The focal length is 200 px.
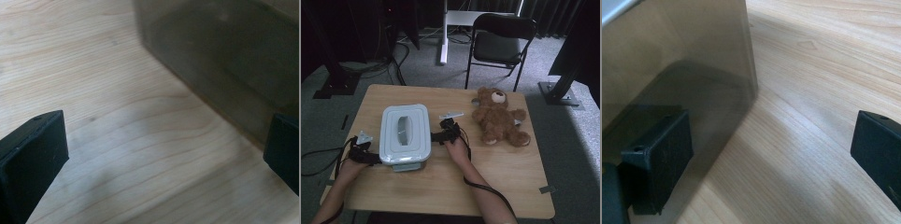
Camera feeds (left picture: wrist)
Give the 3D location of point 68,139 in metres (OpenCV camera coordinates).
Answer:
(-0.052, 0.018, 0.129)

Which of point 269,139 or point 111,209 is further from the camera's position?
point 111,209

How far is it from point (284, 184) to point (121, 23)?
17.1 centimetres

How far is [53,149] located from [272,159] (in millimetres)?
88

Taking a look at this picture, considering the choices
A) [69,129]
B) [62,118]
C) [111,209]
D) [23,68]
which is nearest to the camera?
[62,118]

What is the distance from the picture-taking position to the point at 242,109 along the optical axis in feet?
0.441

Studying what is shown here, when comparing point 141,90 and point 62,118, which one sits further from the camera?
point 141,90

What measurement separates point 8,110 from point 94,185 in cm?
8.1

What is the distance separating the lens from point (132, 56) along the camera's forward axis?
161 mm

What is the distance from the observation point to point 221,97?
0.141 meters

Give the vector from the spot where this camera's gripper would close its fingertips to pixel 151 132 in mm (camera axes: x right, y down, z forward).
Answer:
(-7, 5, 19)

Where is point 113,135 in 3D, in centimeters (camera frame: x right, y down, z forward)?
(-2.3, 1.5, 13.1)

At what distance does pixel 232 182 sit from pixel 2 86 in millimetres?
170

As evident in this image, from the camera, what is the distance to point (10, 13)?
7.30 inches

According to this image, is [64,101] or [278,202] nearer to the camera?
[278,202]

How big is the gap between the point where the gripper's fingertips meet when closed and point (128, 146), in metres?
0.029

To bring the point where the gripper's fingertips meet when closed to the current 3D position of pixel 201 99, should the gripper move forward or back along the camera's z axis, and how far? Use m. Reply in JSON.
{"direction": "forward", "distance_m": 0.031}

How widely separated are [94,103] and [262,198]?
118 millimetres

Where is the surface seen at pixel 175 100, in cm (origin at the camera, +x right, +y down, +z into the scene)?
(1.8, -0.8, 14.3)

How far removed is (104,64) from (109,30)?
0.038m

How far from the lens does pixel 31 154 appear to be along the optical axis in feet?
0.210

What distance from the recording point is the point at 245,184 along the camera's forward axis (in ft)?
0.387

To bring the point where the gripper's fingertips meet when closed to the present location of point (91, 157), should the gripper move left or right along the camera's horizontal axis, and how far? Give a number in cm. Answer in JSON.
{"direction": "left", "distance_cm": 4.4}

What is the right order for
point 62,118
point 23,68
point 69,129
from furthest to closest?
1. point 23,68
2. point 69,129
3. point 62,118

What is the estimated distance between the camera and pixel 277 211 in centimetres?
11.2

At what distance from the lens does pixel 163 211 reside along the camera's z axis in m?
0.111

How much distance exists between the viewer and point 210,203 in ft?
0.371
